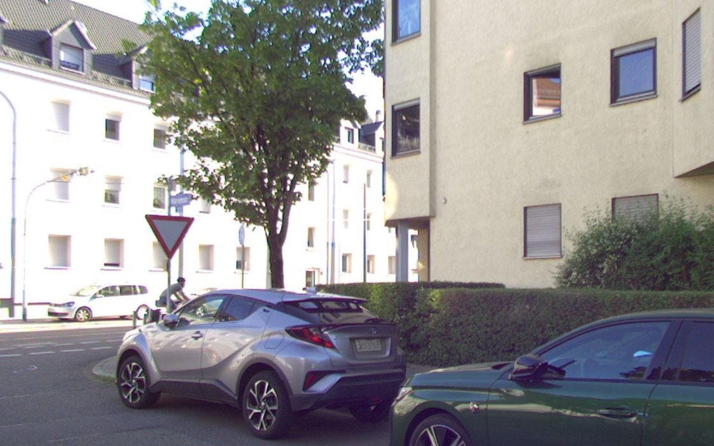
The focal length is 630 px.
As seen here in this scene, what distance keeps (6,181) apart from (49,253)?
11.7 feet

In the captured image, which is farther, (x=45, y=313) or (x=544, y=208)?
(x=45, y=313)

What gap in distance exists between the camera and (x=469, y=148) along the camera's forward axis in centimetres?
1390

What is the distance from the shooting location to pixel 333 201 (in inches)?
1737

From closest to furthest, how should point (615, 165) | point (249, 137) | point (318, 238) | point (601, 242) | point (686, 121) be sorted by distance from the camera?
point (601, 242) → point (686, 121) → point (615, 165) → point (249, 137) → point (318, 238)

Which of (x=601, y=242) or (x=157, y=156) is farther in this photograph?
(x=157, y=156)

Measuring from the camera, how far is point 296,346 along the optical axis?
626 cm

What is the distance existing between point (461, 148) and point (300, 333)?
8.97 m

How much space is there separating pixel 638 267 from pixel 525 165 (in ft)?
13.8

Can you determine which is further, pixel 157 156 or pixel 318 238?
pixel 318 238

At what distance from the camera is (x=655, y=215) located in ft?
30.9

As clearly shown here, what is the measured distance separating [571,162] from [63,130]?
87.2 feet

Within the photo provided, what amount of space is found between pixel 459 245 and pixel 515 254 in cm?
149

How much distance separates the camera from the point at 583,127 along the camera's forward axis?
11837mm

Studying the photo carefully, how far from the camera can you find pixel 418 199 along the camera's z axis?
1465cm

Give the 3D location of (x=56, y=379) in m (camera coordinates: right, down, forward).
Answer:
(-5.04, 2.57, 11.04)

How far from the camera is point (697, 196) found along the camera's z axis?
10116mm

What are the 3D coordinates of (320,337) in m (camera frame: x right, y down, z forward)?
(-0.36, 1.15, 6.46)

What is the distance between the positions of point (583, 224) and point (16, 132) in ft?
86.9

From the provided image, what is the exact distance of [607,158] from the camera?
11.4m

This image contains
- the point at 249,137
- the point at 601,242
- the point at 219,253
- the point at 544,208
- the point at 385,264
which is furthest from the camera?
the point at 385,264

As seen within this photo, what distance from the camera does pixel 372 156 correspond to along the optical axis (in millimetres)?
47388

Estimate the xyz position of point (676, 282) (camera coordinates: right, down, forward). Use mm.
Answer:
(4468, 807, 8425)
